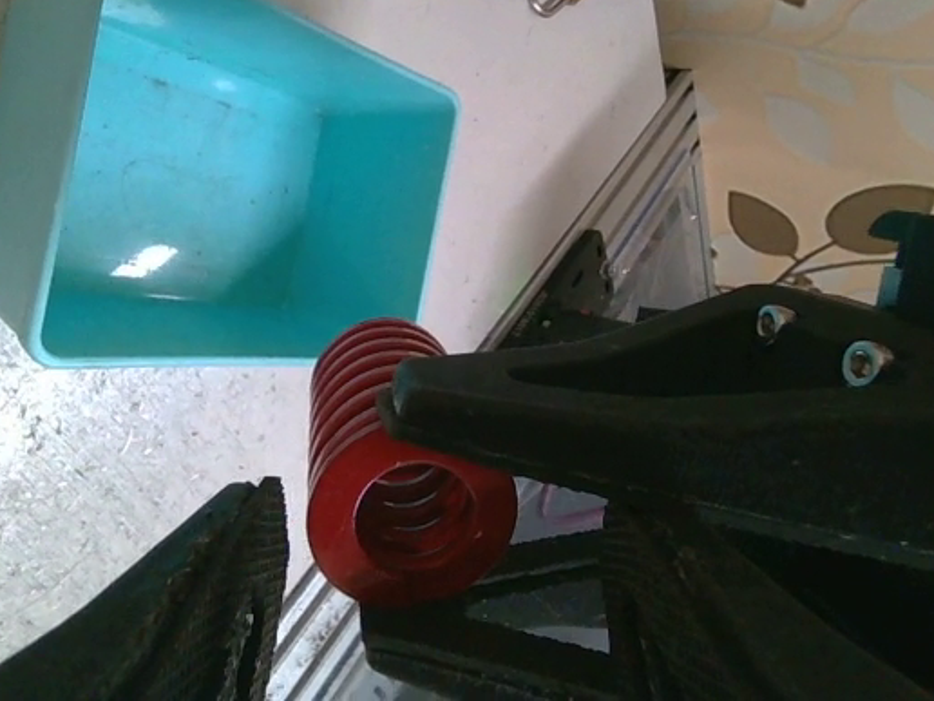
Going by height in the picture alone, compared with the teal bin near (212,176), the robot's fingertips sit lower.
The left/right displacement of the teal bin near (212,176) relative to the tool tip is 9.4 cm to the left.
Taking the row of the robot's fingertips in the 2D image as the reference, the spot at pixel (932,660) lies below it.
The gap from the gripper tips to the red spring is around 0.6 cm.
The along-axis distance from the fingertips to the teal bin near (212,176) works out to 19.2 cm.
